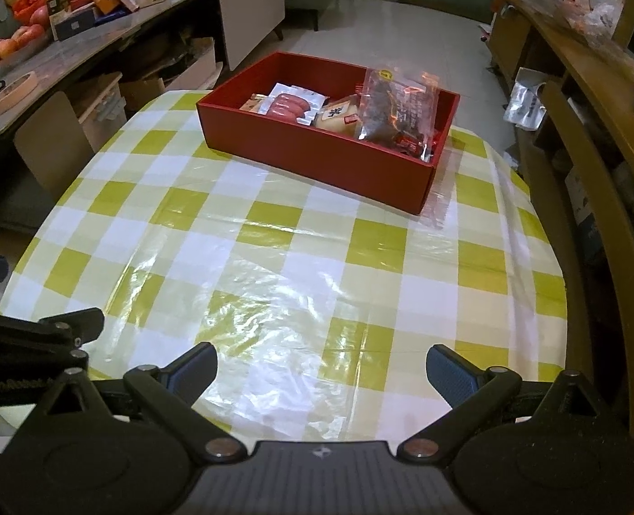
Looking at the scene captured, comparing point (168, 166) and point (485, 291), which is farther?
point (168, 166)

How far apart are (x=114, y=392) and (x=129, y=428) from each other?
2.6cm

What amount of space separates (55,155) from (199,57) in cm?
50.6

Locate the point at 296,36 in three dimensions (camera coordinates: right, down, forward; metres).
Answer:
(-0.094, -0.997, 1.286)

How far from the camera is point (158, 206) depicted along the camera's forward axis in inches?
13.93

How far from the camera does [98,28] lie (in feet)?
1.552

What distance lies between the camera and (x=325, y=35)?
129.9 centimetres

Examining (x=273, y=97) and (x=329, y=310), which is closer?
(x=329, y=310)

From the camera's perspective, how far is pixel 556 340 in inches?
11.00

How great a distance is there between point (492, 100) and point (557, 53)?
581mm

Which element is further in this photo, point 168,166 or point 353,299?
point 168,166

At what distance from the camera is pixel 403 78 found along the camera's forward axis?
0.339 meters

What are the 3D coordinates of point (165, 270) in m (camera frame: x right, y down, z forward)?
(-0.148, 0.012, 0.308)

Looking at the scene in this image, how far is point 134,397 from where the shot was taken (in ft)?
0.236

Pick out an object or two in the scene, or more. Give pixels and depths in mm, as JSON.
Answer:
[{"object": "red box", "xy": [319, 158], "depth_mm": 342}, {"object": "green-and-white checked table", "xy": [273, 249], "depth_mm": 320}, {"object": "tan pastry pack", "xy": [337, 117], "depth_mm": 354}, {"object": "long grey counter", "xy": [92, 50], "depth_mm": 375}]

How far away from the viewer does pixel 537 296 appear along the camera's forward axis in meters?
0.306

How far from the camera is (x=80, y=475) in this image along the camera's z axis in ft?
0.123

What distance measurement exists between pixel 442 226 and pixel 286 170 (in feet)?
0.604
